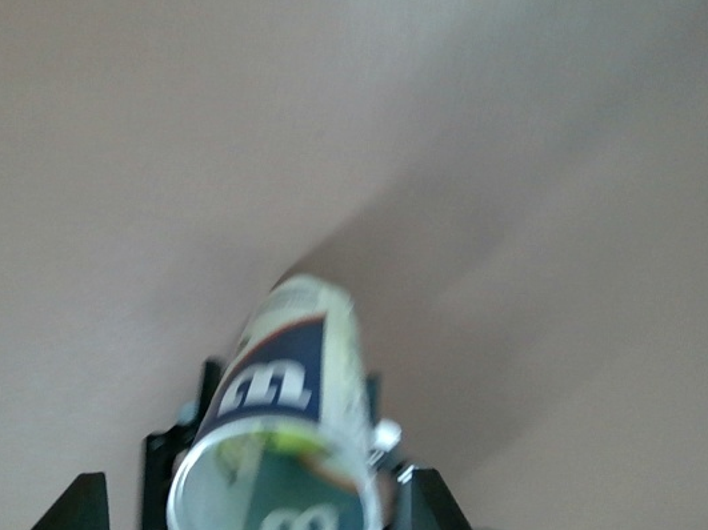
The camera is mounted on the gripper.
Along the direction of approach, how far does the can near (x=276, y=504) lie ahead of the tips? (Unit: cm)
3 cm
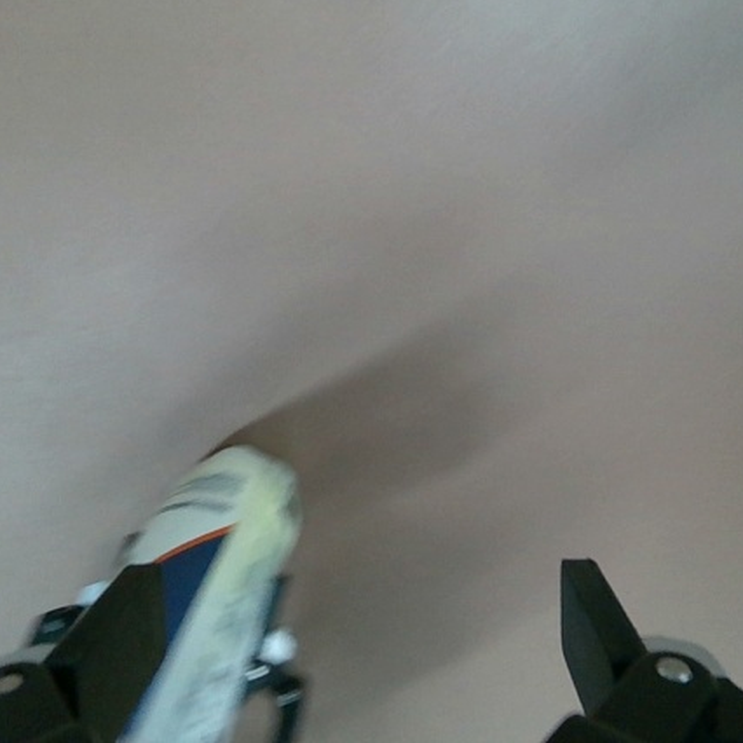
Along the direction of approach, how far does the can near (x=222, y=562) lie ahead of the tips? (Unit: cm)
12 cm
